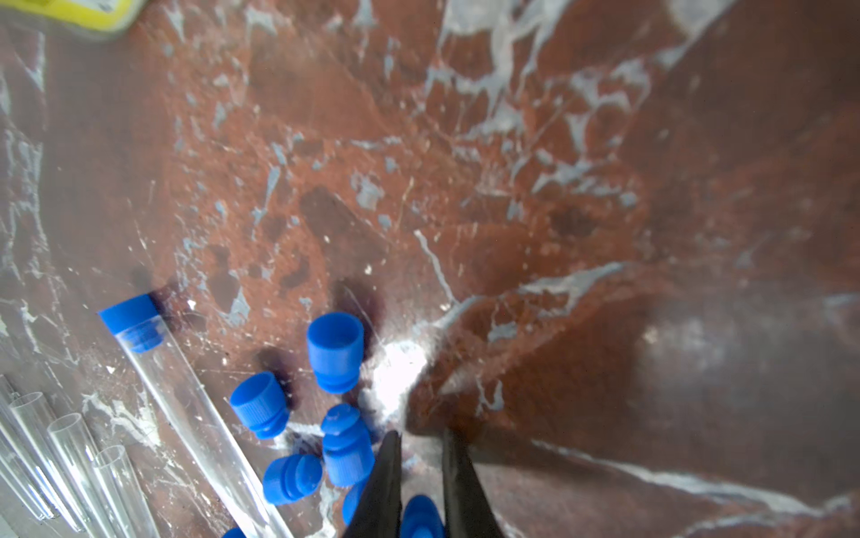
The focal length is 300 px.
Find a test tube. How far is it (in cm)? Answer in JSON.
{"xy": [132, 320], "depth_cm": 12.0}
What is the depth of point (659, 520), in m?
0.079
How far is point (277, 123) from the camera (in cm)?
8.1
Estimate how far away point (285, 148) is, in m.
0.082
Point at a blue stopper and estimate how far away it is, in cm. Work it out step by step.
Pixel: (336, 331)
Opposite edges: (335, 312), (335, 393)
Size in pixels = 393 - 312 = 81 px
Real size ≈ 2.3 cm
Depth = focal length × real size / size in pixels = 300 × 2.3 / 81 = 8.5 cm
